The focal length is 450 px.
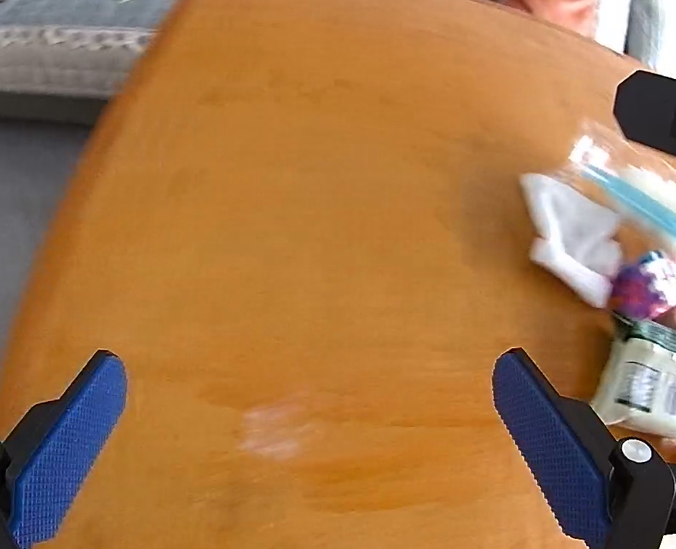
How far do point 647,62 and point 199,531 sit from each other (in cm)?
146.9

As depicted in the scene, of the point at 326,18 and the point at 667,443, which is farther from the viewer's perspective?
the point at 326,18

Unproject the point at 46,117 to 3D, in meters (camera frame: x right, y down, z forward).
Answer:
(-0.711, -0.375, 0.879)

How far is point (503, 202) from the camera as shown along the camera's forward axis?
0.986 ft

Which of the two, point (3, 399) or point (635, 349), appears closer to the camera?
point (3, 399)

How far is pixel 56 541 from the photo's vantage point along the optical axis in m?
0.152

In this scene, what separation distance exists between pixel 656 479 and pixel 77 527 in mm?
218

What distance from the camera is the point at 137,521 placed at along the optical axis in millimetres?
168

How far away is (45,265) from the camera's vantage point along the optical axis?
0.213 meters

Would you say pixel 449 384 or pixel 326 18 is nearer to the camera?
pixel 449 384

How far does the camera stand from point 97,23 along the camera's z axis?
2.276 feet

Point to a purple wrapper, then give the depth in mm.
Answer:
(648, 287), 242 mm

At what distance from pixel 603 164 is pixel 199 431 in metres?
0.328

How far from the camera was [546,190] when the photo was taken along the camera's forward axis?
284 millimetres

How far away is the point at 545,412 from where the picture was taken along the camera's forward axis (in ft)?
0.275

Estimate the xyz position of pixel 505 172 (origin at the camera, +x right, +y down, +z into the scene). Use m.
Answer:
(0.126, -0.074, 0.315)

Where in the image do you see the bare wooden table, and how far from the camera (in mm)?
[310,142], 290 mm

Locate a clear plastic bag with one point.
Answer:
(666, 200)

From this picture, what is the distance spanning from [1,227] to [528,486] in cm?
121.0

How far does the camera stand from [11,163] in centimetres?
99.6

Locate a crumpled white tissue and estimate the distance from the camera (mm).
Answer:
[571, 236], 270 mm

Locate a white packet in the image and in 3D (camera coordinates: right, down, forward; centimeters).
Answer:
(648, 392), at (18.7, 7.4, 21.7)
